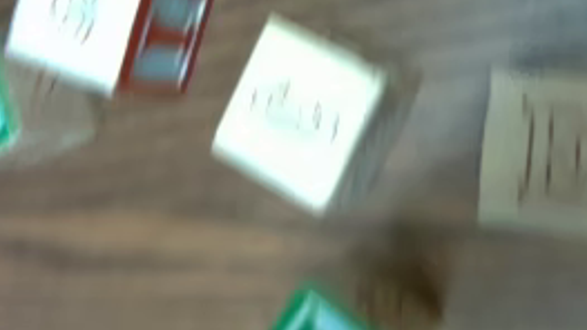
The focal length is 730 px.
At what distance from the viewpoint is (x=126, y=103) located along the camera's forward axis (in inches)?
8.08

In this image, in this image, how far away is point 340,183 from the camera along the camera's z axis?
0.154 meters

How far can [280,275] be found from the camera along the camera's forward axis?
0.191 m

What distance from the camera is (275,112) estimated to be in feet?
0.509

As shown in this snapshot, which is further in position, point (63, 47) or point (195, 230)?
point (195, 230)

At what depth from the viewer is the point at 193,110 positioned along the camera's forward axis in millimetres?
197

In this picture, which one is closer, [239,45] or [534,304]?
[534,304]

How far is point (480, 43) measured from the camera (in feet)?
0.546

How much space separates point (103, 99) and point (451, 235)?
10.1 cm

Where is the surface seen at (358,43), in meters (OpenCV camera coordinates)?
(0.016, -0.030, 0.178)

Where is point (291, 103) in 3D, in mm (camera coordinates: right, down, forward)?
(0, -13, 154)

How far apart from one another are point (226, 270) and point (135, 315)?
31 millimetres

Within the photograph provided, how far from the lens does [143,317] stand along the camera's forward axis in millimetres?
208

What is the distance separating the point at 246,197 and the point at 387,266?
0.041 metres

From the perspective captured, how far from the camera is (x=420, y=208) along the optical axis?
17.5cm

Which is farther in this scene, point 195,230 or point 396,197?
point 195,230

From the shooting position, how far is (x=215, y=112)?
195 millimetres

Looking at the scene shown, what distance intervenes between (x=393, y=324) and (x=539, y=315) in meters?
0.036

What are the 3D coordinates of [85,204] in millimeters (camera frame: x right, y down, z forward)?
(-55, 10, 212)

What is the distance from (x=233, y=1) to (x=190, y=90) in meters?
0.026
